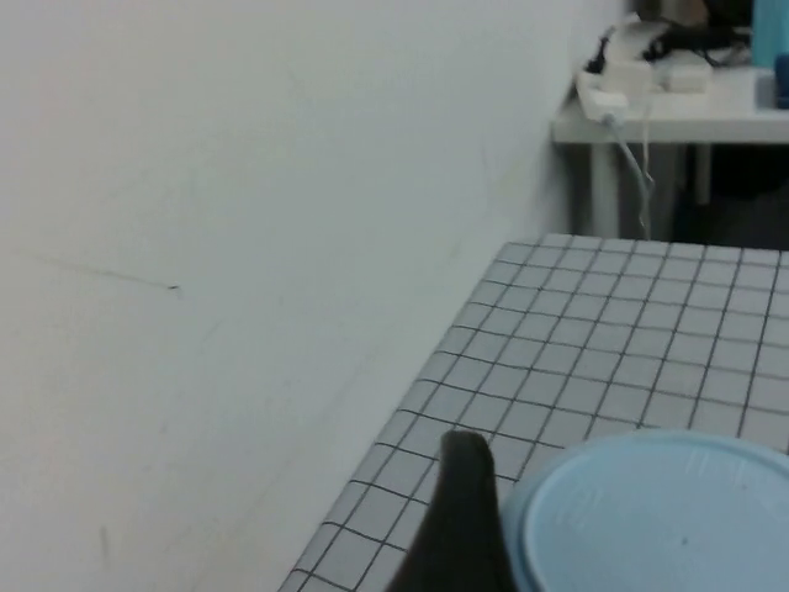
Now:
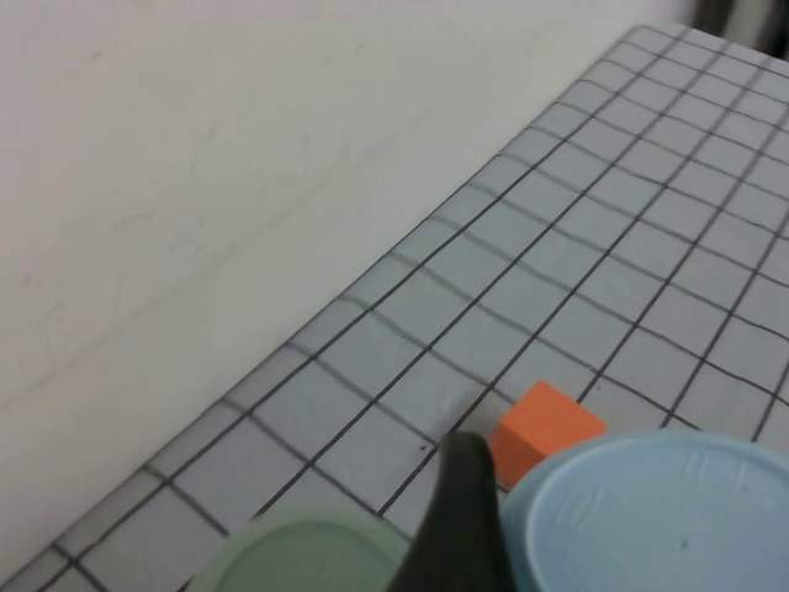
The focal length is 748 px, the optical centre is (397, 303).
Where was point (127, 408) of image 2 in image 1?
out of view
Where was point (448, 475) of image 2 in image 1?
on the gripper
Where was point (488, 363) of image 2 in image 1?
hidden
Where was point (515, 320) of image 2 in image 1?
hidden
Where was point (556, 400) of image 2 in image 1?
hidden
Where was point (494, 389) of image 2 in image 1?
hidden
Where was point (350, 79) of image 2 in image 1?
[272, 406]
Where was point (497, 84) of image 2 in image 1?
[384, 351]
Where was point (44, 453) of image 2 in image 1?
out of view
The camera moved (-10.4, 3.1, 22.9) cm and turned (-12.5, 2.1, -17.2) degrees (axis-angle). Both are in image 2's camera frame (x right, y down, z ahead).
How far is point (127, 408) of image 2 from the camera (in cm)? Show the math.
Match in image 1: out of view, so can't triangulate
Depth ≈ 38.5 cm
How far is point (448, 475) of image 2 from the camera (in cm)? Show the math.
Match in image 1: it moves with the camera, so can't triangulate
Depth ≈ 10.0 cm
